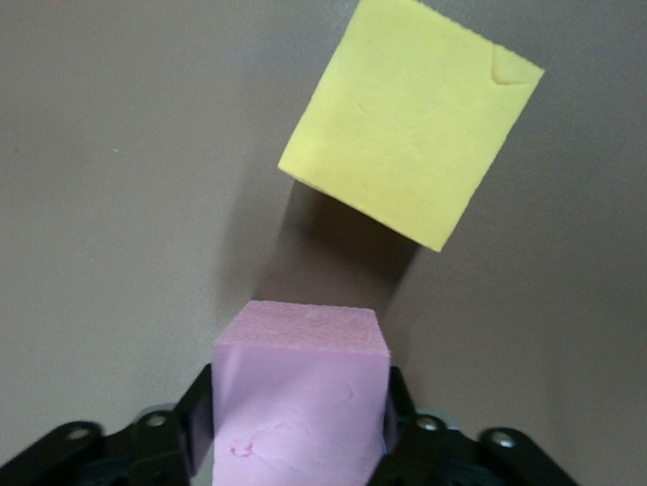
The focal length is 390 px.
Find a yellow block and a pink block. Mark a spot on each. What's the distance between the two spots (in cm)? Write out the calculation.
Yellow block: pixel (410, 127), depth ≈ 12.0 cm
Pink block: pixel (297, 395), depth ≈ 13.2 cm
Offset in the image plane ≈ 9.4 cm
Depth offset = 13.2 − 12.0 = 1.2 cm
Distance = √(offset in the image plane² + depth offset²) = √(9.4² + 1.2²) = 9.5 cm
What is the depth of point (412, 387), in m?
0.19
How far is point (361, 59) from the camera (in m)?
0.12
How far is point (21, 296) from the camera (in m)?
0.20
